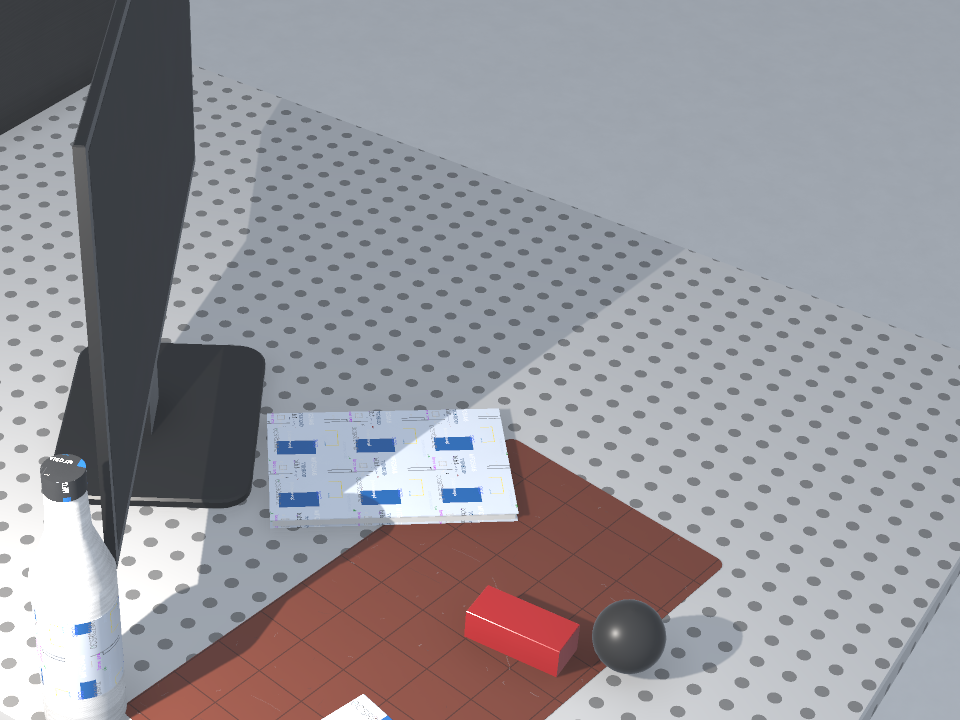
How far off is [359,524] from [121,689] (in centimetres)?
27.5

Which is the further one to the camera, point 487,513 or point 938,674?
point 938,674

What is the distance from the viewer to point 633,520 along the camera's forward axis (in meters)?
1.598

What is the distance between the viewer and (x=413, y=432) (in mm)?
1660

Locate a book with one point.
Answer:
(388, 468)

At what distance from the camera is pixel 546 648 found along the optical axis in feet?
4.711

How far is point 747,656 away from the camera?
1.479 m

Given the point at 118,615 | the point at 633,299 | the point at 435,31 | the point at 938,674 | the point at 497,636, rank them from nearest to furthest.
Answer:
the point at 118,615 < the point at 497,636 < the point at 633,299 < the point at 938,674 < the point at 435,31

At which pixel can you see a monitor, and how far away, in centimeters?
(133, 288), 140.7 centimeters

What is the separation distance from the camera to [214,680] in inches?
56.07

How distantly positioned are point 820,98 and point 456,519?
9.180 ft

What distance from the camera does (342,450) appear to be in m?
1.635

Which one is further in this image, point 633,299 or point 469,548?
point 633,299

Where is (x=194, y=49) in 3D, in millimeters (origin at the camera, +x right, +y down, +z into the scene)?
(-633, -688, 4184)

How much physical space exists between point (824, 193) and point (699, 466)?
229.0 centimetres

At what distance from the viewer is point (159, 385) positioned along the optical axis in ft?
5.550

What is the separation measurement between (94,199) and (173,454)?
0.452 metres

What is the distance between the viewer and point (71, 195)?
1952 millimetres

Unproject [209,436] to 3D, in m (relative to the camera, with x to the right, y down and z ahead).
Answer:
(-0.235, 0.066, 1.639)
